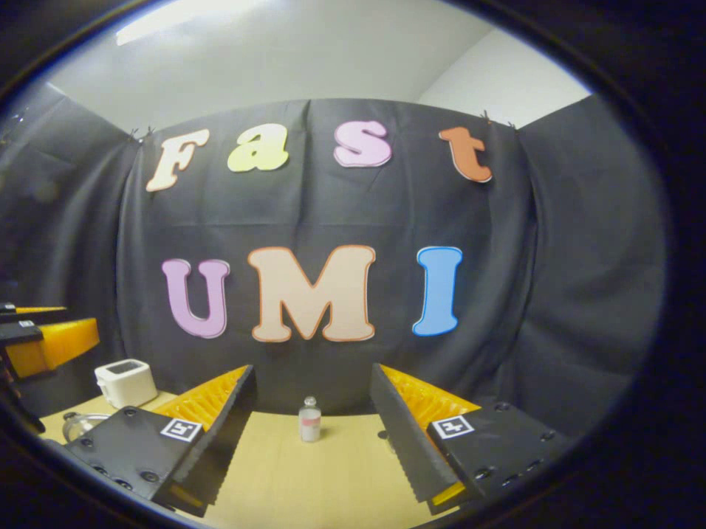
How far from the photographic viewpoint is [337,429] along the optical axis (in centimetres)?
57.6

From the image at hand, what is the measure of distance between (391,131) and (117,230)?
46.68 inches

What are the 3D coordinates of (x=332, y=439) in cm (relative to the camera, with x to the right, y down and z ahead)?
(-3.2, 57.6, 51.8)

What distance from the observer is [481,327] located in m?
0.683

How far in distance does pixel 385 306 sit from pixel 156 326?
0.807 meters

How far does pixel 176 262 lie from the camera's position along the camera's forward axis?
0.641 metres

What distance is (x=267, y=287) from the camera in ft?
2.183

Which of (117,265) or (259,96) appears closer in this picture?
(117,265)

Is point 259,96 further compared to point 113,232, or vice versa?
point 259,96

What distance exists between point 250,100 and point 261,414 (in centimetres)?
142.6

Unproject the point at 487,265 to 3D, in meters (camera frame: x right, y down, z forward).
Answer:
(0.457, 0.000, 0.714)

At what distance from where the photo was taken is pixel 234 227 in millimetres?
671

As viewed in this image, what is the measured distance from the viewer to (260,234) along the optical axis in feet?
2.220

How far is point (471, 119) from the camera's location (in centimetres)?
77.9

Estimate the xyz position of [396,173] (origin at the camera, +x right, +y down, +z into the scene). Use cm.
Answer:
(15.1, -33.6, 72.8)

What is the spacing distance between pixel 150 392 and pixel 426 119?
5.155 feet

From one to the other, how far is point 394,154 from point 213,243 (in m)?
0.695

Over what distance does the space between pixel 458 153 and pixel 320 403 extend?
1.101 m

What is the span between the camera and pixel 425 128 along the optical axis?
757mm

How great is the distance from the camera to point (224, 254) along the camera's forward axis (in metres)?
0.662
